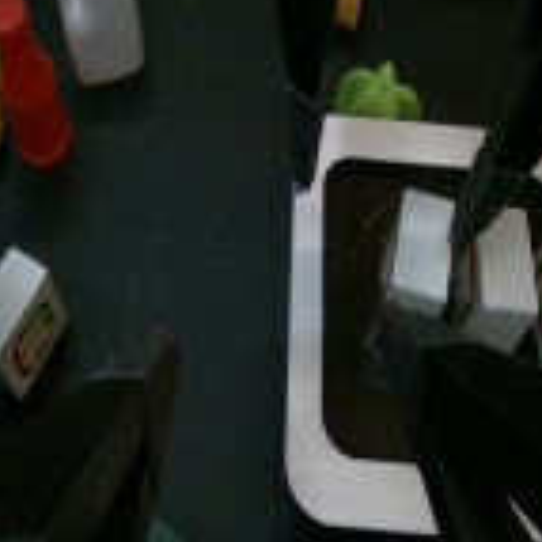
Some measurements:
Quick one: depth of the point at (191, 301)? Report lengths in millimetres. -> 295 mm
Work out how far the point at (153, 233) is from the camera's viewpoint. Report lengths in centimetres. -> 30.9 cm
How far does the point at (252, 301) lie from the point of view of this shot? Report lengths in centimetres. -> 29.6 cm
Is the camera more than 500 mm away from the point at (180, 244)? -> no
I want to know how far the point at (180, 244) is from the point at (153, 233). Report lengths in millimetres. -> 15 mm
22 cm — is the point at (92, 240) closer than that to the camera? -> no
